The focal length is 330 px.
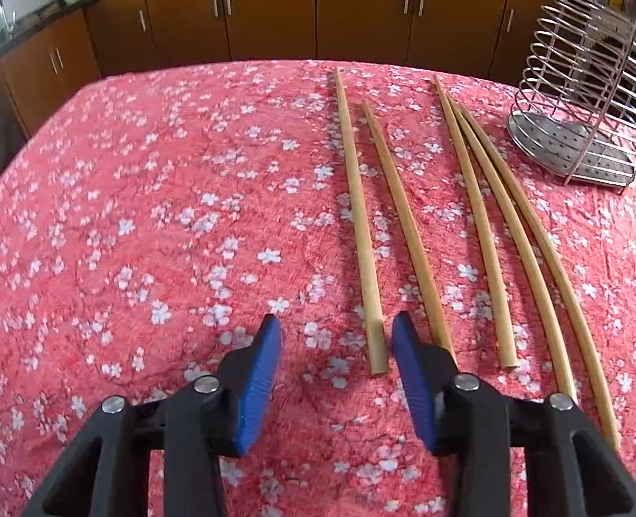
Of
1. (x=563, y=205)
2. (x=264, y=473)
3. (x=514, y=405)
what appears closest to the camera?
(x=514, y=405)

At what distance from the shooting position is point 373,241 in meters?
0.157

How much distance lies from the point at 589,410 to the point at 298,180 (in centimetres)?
19.7

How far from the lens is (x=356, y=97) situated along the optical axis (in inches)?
9.44

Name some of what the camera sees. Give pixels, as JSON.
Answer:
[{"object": "rack", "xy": [598, 92]}]

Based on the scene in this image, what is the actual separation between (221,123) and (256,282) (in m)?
0.143

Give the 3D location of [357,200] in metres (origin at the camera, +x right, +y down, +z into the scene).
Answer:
(0.020, -0.030, 0.166)

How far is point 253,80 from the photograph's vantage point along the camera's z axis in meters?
0.265

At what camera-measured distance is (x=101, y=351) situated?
0.124 meters

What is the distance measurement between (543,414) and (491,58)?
1476mm

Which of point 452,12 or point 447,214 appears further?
point 452,12

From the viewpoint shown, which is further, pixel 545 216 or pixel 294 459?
pixel 545 216

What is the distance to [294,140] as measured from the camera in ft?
0.679

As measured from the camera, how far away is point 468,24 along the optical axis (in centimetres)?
93.9

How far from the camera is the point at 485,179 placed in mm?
184

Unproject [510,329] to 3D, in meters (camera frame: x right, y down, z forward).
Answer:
(0.081, 0.032, 0.119)

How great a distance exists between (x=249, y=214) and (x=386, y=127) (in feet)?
0.391

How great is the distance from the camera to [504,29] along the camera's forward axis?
0.912 metres
